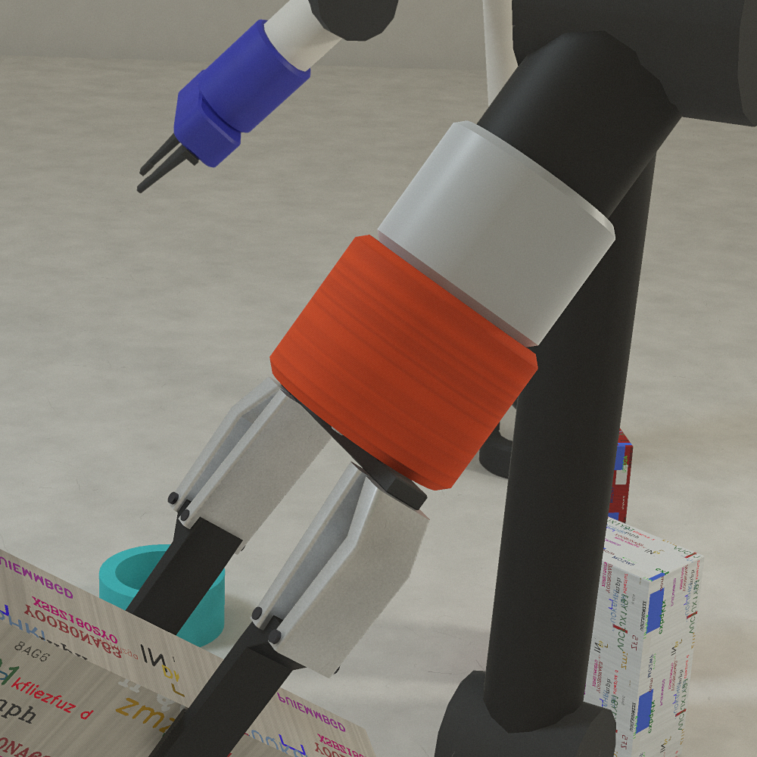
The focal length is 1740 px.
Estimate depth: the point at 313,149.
3.15 m
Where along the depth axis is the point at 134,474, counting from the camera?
1.72 m
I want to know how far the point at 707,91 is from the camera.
0.56 m
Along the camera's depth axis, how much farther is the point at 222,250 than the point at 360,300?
1.93 m
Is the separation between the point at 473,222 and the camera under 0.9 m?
yes
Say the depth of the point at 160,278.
2.35 m
